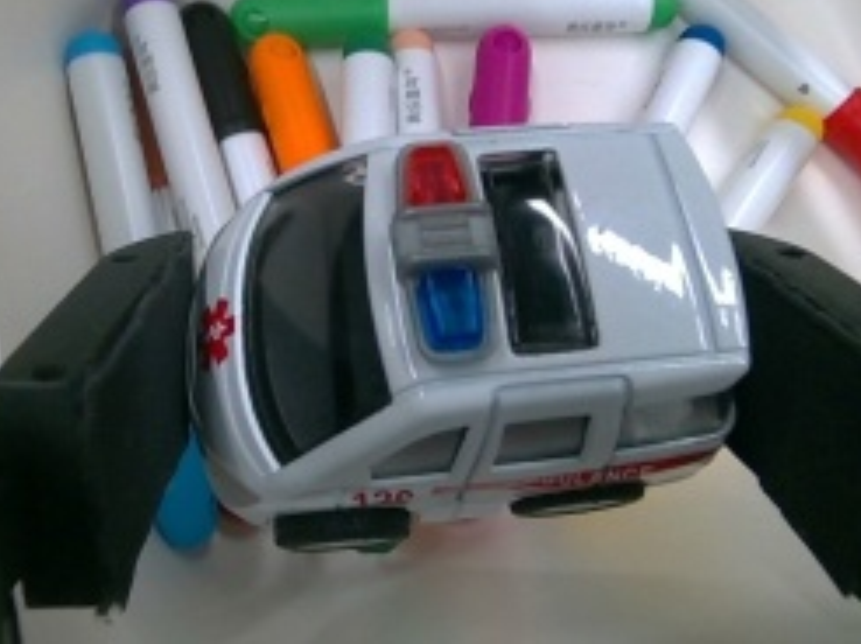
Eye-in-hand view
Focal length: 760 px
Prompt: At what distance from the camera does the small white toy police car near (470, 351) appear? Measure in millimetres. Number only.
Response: 75

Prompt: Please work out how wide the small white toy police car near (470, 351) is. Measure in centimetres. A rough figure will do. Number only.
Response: 4

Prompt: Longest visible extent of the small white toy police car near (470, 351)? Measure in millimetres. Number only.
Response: 62

